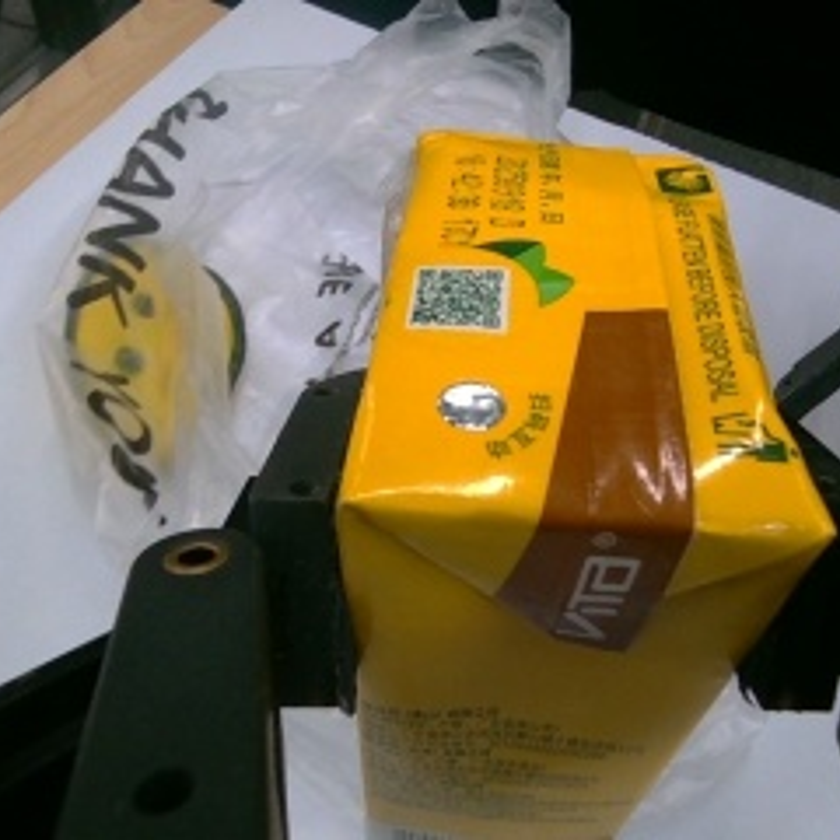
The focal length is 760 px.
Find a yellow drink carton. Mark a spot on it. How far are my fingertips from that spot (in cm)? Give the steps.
Where the fingertips would meet: pixel (515, 433), depth ≈ 11.2 cm
Yellow drink carton: pixel (589, 530), depth ≈ 6.8 cm
Ahead = object depth - fingertip depth = 6.8 - 11.2 = -4.4 cm
Right of the fingertips ≈ 0.3 cm
Down from the fingertips ≈ 0.8 cm
Total distance = √(ahead² + right² + down²) = √((-4.4)² + 0.3² + 0.8²) = 4.5 cm
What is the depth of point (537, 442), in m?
0.072
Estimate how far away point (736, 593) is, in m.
0.073
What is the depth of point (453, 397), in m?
0.075
